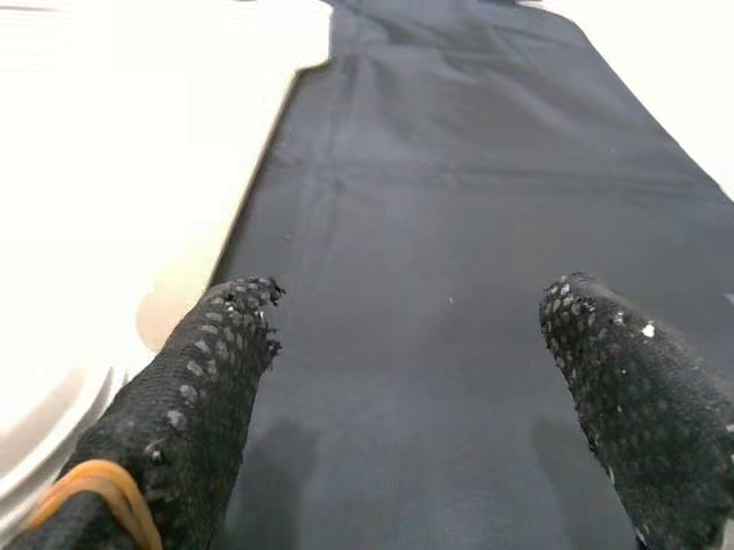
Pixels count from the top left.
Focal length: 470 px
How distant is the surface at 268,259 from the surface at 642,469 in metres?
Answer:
0.195
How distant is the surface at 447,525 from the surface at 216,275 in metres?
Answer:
0.145
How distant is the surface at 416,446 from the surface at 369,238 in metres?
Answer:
0.118
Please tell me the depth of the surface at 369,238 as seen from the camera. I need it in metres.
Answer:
0.255
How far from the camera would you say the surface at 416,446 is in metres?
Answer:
0.174
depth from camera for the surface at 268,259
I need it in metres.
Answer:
0.237
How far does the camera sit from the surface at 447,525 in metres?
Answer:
0.154
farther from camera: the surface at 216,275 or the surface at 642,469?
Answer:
surface at 216,275
